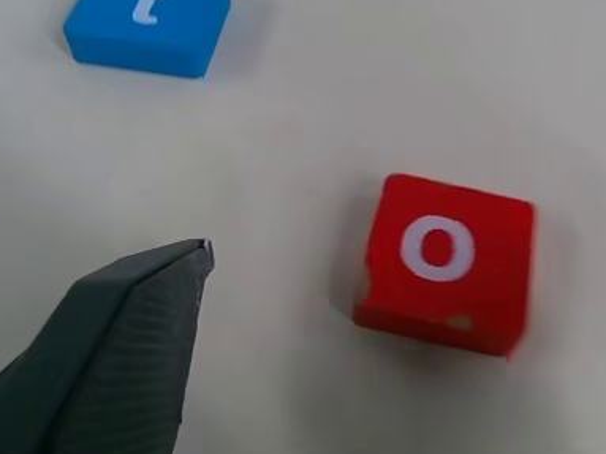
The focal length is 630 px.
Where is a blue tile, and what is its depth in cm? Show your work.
Location: (149, 16)
Edges: (76, 4), (222, 25)
Apparent size = sqrt((222 - 76)**2 + (25 - 4)**2) = 148 px
Physical size ~ 3.6 cm
Distance = focal length * physical size / apparent size = 630 * 3.6 / 148 = 15.3 cm
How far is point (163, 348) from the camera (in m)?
0.082
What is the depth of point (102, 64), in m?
0.160
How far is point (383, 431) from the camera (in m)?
0.115
